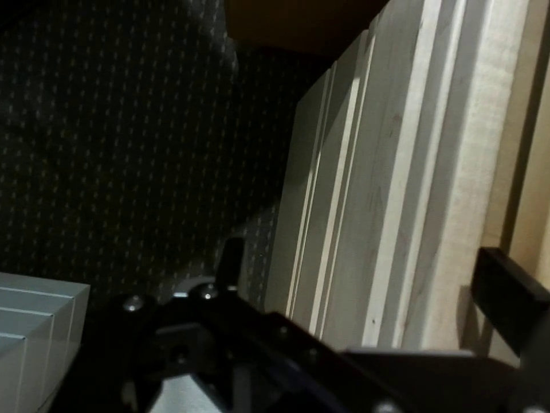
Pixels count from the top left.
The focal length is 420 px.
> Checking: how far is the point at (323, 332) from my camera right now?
0.358 metres
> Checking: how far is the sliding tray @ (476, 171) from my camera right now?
0.177 metres
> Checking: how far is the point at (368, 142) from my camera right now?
0.318 metres
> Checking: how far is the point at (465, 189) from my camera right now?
0.178 metres
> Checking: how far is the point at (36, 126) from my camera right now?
0.827 metres
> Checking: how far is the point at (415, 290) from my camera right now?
0.199 metres
